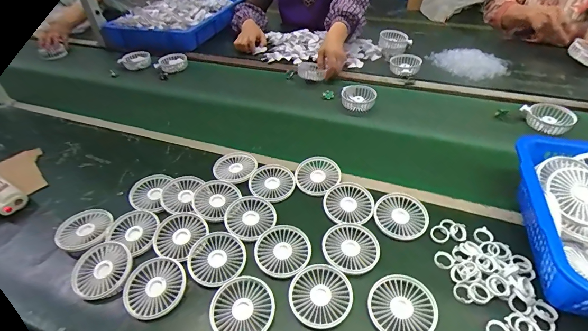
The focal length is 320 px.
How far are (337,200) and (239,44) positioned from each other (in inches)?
26.51

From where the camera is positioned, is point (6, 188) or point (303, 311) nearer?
point (303, 311)

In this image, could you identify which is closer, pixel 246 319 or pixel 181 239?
pixel 246 319

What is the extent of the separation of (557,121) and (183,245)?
2.640 feet

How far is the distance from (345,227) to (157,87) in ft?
2.126

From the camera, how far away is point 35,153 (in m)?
0.661

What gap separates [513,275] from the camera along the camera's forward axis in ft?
1.450

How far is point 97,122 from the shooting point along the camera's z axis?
29.73 inches

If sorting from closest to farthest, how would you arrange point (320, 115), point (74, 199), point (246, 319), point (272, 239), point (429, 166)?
point (246, 319) < point (272, 239) < point (74, 199) < point (429, 166) < point (320, 115)

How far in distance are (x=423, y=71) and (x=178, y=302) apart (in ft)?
2.655

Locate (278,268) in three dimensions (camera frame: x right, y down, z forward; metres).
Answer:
(-0.023, 0.155, 0.480)

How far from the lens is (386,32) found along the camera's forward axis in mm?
993

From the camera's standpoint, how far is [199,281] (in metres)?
0.468

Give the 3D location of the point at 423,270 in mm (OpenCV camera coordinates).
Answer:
(191, 154, 469)

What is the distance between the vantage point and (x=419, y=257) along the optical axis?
0.483 metres

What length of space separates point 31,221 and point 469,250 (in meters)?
0.731

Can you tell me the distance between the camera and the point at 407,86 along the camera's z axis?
2.829 ft

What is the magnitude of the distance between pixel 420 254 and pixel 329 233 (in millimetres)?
142

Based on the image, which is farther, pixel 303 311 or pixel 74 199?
pixel 74 199

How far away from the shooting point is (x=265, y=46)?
1.068 meters

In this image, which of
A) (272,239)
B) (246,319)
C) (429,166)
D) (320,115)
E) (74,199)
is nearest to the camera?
(246,319)

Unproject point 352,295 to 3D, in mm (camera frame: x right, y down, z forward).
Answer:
(82, 180, 441)

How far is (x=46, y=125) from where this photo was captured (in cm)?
72.6
